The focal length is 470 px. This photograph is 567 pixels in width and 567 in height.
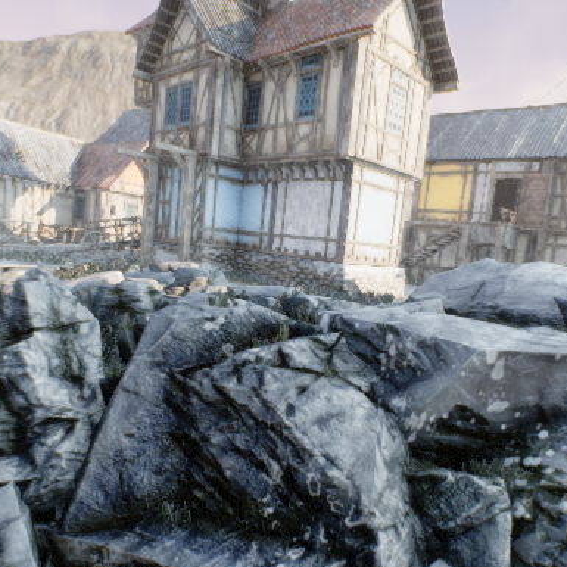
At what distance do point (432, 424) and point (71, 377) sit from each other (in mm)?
6519

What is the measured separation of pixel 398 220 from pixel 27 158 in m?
21.3

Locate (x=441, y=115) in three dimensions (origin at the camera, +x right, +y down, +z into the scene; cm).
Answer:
(839, -889, 2476)

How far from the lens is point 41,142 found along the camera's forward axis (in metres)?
28.0

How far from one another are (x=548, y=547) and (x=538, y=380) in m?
2.89

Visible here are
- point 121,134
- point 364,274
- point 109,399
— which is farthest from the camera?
point 121,134

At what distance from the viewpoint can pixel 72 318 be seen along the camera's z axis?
9.20m

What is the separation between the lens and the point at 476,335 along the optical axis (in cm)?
855

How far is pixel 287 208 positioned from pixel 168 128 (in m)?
5.53

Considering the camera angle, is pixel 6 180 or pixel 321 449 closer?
pixel 321 449

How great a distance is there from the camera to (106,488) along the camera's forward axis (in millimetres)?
7750

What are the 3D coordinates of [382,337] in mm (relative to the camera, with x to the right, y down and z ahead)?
(1784, 976, 8345)

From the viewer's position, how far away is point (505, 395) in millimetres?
8125

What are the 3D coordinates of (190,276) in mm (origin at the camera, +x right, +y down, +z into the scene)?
(-2262, -180, 11778)

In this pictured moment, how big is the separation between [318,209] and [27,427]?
956 centimetres

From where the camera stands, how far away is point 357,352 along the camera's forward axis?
8.42 meters

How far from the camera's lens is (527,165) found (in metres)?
19.4

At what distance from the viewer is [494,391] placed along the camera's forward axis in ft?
26.5

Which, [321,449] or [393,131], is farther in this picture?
[393,131]

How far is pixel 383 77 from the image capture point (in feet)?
44.7

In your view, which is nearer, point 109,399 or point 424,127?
point 109,399

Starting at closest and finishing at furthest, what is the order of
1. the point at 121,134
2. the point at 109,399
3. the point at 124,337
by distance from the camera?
the point at 109,399, the point at 124,337, the point at 121,134

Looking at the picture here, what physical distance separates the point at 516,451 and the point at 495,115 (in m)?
19.1
